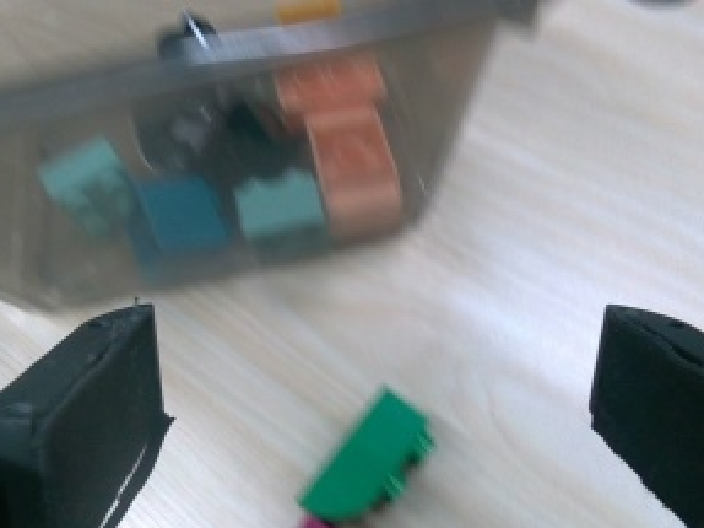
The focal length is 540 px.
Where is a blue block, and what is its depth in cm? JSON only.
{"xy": [177, 200], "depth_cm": 17.0}
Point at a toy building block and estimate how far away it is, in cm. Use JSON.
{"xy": [386, 445], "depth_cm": 17.3}
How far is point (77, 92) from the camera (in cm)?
11.1
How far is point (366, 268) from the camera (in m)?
0.235
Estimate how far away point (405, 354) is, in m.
0.218
